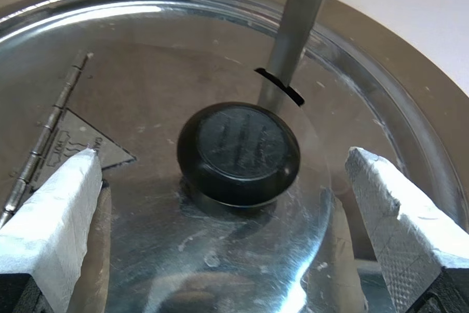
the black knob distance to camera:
11.7 centimeters
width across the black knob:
4.3 centimeters
